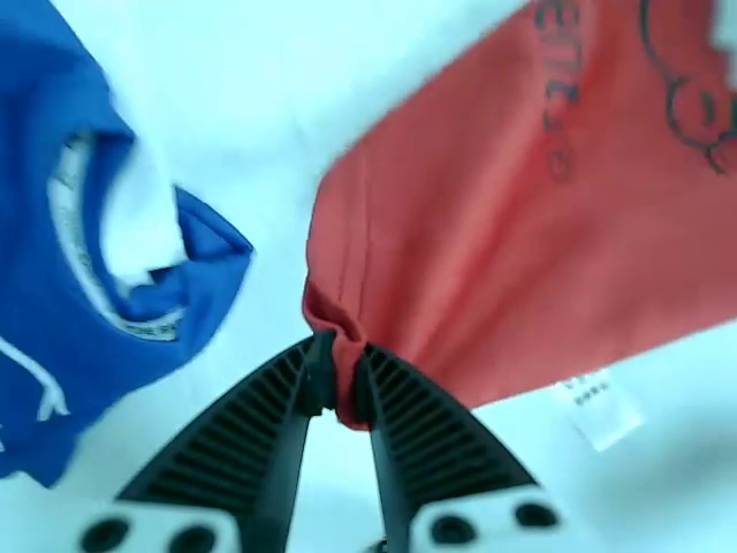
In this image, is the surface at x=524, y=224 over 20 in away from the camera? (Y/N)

N

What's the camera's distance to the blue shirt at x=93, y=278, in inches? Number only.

7.3

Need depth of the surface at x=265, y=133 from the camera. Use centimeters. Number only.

19.9

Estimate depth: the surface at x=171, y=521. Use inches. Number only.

2.9

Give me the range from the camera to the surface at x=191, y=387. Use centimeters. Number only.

24.4

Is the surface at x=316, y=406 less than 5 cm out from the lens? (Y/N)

N

